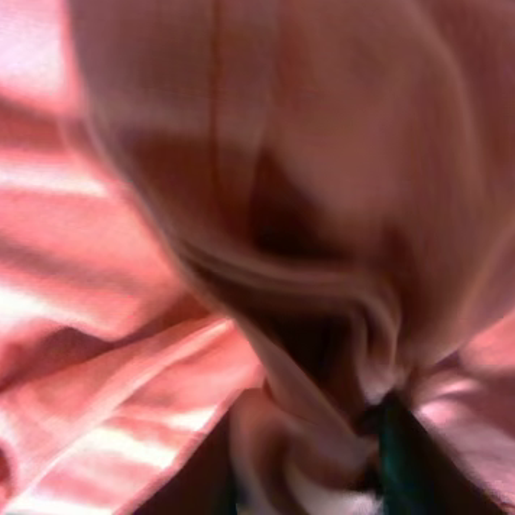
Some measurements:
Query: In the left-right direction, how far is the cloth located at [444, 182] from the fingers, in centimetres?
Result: right by 2.4 centimetres
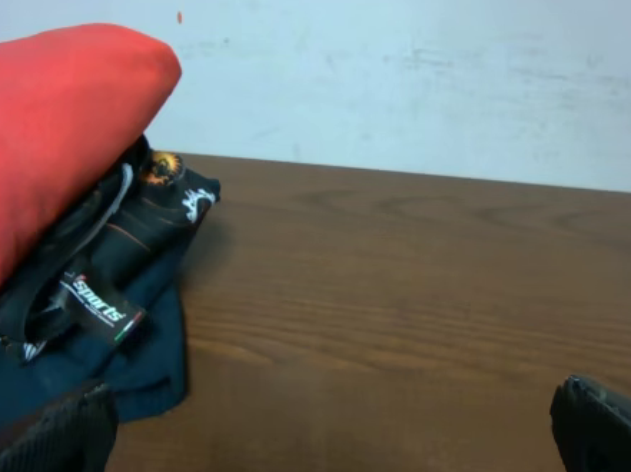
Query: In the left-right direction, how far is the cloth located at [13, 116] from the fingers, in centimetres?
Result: left by 17.6 centimetres
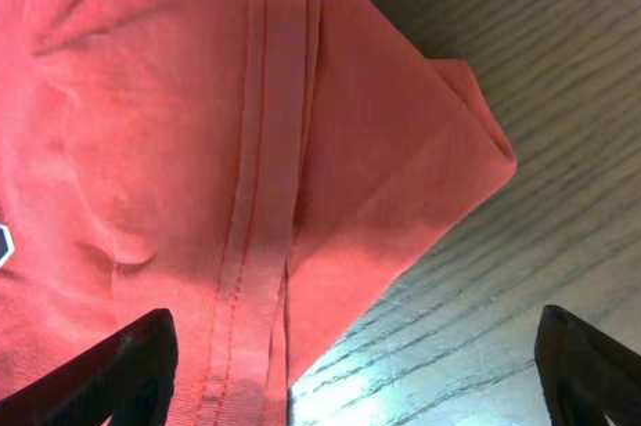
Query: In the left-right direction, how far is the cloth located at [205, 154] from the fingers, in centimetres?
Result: left by 5.1 centimetres
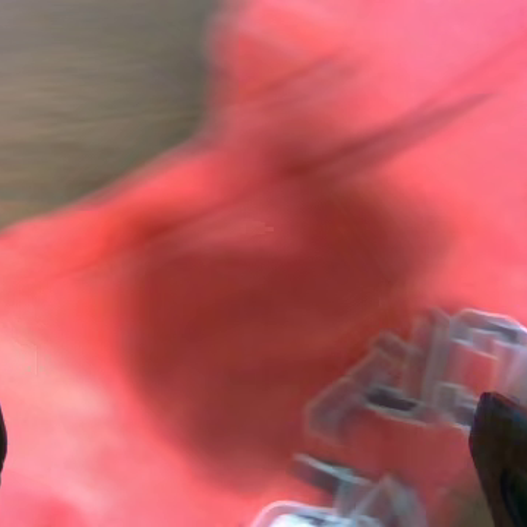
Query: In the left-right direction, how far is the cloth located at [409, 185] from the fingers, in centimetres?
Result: right by 8.3 centimetres
